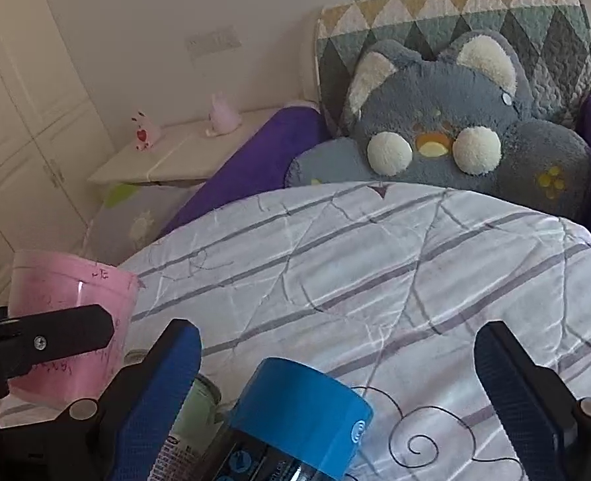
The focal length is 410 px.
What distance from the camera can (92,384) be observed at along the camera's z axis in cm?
15.5

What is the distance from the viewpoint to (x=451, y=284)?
0.876ft

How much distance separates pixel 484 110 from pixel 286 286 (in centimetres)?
59.2

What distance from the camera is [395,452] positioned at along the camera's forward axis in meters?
0.20

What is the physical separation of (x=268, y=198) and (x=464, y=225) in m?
0.21

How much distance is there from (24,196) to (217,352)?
73.53 inches

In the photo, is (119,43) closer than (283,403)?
No

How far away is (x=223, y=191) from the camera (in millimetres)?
824

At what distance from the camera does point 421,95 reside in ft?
2.46

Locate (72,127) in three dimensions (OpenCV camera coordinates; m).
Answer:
(-1.171, -0.563, 1.833)

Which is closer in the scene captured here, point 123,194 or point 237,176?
point 237,176

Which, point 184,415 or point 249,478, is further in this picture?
point 184,415

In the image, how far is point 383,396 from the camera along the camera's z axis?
22.4 cm

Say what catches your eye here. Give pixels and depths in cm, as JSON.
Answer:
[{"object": "grey plush cat", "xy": [441, 136], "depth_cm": 74.1}, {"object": "blue-lidded dark jar", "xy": [270, 467], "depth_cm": 15.7}]

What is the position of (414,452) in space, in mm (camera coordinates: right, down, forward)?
(61, 114, 191)

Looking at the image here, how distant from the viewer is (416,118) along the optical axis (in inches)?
30.09

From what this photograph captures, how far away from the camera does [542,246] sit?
258 millimetres

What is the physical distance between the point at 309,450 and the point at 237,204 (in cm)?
32.5
